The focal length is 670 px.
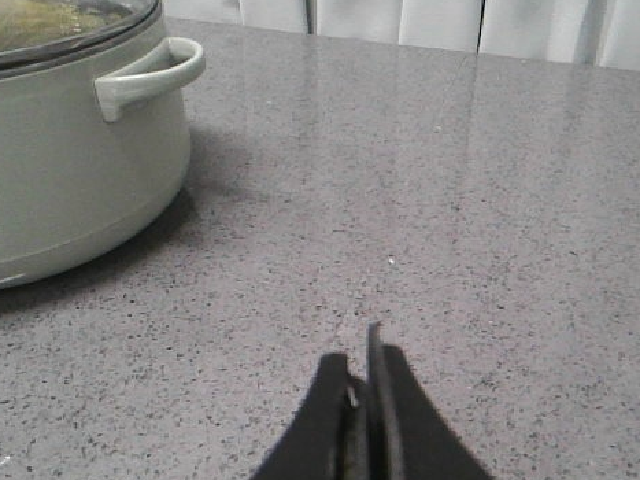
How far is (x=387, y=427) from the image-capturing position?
8.8cm

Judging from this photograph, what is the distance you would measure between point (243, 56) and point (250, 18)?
0.11m

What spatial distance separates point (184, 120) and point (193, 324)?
0.478 feet

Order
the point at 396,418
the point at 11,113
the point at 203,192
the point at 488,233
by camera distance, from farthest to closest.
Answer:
1. the point at 203,192
2. the point at 488,233
3. the point at 11,113
4. the point at 396,418

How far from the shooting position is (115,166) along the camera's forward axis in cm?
38.4

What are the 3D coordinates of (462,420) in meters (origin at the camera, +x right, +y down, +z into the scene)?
(0.068, 0.086, 0.323)

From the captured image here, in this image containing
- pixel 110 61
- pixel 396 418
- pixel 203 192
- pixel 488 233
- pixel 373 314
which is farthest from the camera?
pixel 203 192

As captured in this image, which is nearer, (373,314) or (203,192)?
(373,314)

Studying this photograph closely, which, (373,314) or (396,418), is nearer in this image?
(396,418)

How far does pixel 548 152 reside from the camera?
0.54m

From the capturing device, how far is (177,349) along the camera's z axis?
0.36 meters

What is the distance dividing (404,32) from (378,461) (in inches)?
28.12

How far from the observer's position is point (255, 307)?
1.281ft

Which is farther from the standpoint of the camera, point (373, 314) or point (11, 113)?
point (373, 314)

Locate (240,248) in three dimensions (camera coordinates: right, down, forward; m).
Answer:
(-0.051, 0.006, 0.437)

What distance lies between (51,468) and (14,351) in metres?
0.08

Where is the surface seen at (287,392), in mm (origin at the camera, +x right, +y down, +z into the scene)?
(-16, 76, 339)

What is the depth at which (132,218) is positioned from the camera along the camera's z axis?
0.41 m

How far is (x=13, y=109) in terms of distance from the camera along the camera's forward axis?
33.2cm

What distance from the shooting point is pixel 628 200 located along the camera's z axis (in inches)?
18.98

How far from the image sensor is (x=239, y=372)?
350mm

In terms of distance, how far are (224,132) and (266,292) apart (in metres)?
0.22

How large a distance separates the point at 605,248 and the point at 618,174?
106mm
